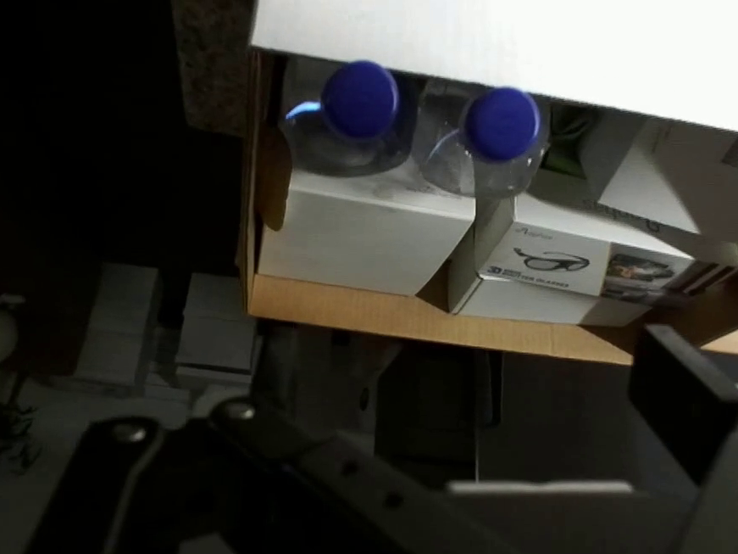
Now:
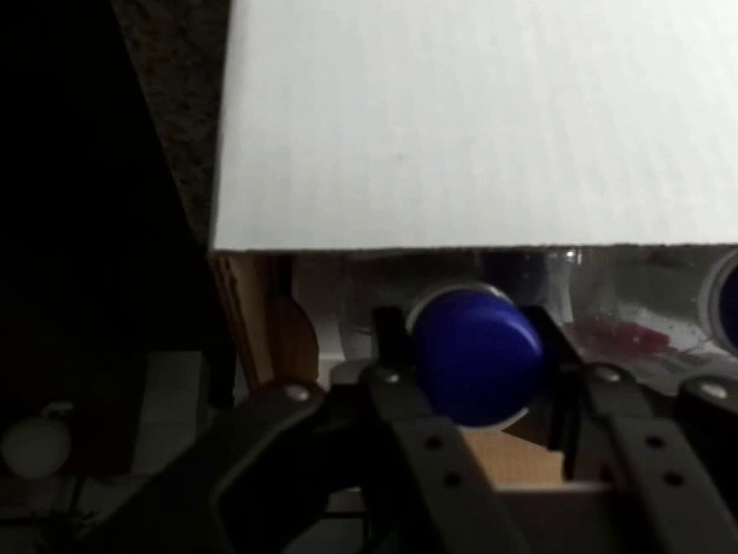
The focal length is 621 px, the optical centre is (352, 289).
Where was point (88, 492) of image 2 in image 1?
[27, 390]
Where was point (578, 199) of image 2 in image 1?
[458, 54]
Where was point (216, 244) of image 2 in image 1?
[251, 42]
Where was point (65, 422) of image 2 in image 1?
[13, 317]
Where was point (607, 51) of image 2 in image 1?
out of view
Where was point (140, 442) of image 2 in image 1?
[86, 347]
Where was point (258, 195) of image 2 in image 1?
[277, 20]
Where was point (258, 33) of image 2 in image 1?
out of view
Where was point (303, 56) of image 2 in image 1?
out of view
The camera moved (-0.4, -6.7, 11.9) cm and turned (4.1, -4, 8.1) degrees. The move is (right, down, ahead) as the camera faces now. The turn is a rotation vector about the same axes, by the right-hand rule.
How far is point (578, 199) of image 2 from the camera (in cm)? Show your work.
Match in image 1: (458, 54)
Lens distortion: small
With the camera's turn undone = (458, 54) rotated by (-4.1, 4, -8.1) degrees = (469, 86)
Disparity in y = 86 - 199 = -113 px
Pixels from centre = 86 - 289 = -203 px
Depth = (focal length * move down - pixels from centre * move ahead) / disparity = (621 * (-6.7) - (-203) * 11.9) / (-113) = (-4160.7 - (-2415.7)) / (-113) = -1745 / (-113) = 15.4 cm
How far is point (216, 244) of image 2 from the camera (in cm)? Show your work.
Match in image 1: (251, 42)
Lens distortion: small
With the camera's turn undone = (251, 42) rotated by (-4.1, 4, -8.1) degrees = (267, 107)
Disparity in y = 107 - 244 = -137 px
Pixels from centre = 107 - 289 = -182 px
Depth = (focal length * move down - pixels from centre * move ahead) / disparity = (621 * (-6.7) - (-182) * 11.9) / (-137) = (-4160.7 - (-2165.8)) / (-137) = -1994.9 / (-137) = 14.6 cm
